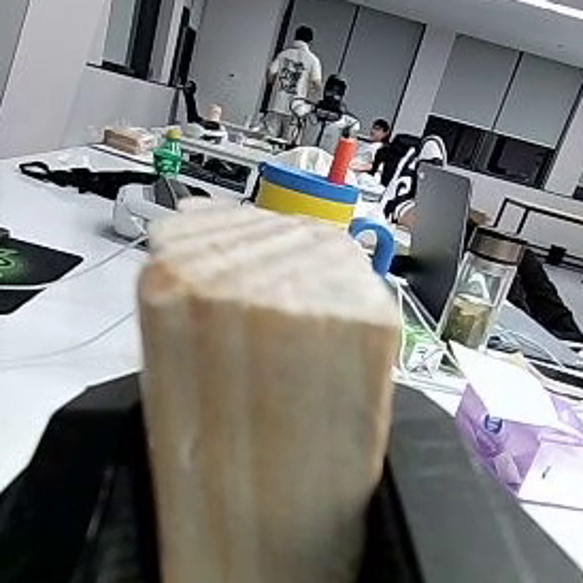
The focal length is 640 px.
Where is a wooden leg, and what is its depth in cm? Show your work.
Pixel: (267, 467)
Edges: (156, 506), (367, 506)
Size in the image = 367 - 156 = 211 px
Real size ≈ 2.2 cm
Depth = focal length * real size / size in the image = 640 * 2.2 / 211 = 6.7 cm
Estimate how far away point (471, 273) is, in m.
0.802
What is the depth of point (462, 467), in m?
0.065
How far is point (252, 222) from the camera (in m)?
0.080
